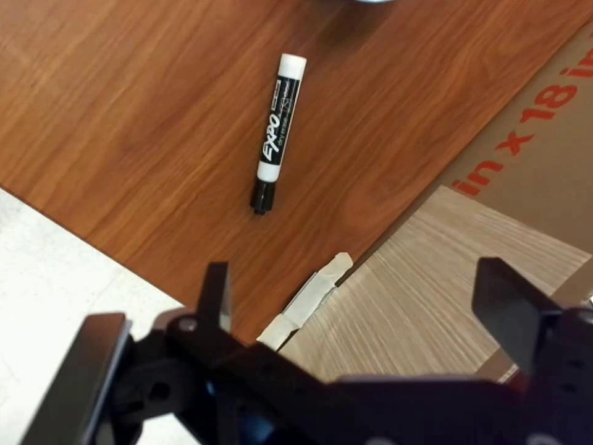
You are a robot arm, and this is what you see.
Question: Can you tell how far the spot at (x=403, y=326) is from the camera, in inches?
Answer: Approximately 12.7 in.

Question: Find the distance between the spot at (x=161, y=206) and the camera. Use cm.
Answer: Approximately 33.5 cm.

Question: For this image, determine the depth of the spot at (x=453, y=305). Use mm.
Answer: Approximately 303 mm.

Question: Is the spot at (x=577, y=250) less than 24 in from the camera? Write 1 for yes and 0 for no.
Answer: 1

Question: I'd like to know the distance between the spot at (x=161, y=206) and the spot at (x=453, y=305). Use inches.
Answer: Approximately 8.5 in.

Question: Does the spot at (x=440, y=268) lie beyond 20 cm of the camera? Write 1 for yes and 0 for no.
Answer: 1

